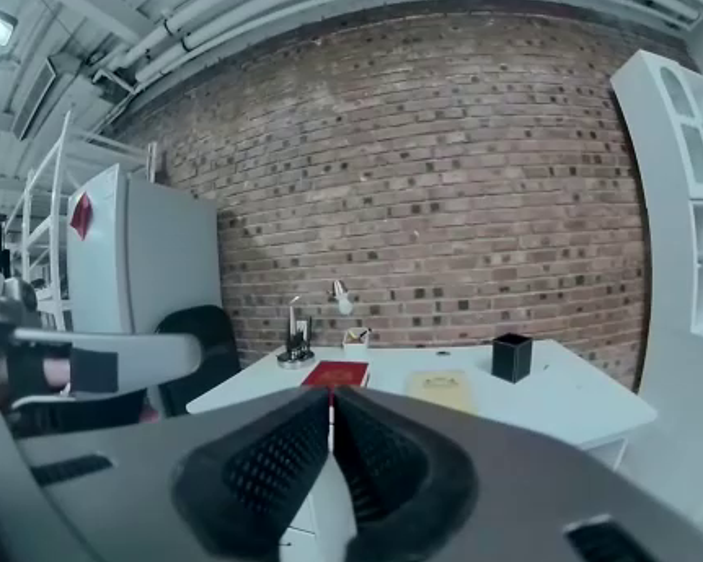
Input: Which has the larger depth value, the spot at (468, 364) or the spot at (351, 103)?
Output: My answer is the spot at (351, 103).
Input: From the camera's viewpoint, is the spot at (255, 367) closer in than the spot at (344, 219)? Reply YES or NO.
Output: YES
Input: Which has the lower depth value, the spot at (212, 74) or the spot at (250, 367)?
Output: The spot at (250, 367) is nearer the lens.
Input: What distance is there between the spot at (255, 367) and the spot at (468, 364)? Round it.
Output: I get 77 cm.
